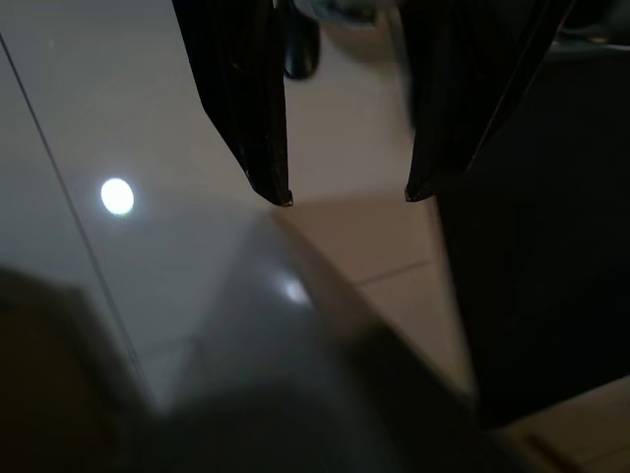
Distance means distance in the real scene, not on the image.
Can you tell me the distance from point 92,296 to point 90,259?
5.9cm

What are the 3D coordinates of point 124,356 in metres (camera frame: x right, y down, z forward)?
(-0.319, 0.185, 0.648)

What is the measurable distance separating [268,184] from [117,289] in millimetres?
612

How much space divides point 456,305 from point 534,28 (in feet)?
2.451

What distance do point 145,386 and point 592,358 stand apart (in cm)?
92.5

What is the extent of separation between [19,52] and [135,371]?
0.512 metres

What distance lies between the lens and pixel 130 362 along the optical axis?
65.4 cm

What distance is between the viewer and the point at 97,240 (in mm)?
602

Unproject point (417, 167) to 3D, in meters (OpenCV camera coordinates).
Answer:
(0.026, -0.019, 0.097)

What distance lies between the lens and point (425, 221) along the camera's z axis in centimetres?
70.4

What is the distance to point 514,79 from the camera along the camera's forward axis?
0.069m

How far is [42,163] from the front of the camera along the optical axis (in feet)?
1.868

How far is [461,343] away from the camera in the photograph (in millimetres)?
772

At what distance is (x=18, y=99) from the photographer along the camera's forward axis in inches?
21.62

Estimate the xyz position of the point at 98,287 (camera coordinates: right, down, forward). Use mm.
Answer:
(-343, 66, 614)

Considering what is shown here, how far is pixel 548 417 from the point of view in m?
0.857

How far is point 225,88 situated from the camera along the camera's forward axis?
0.072m
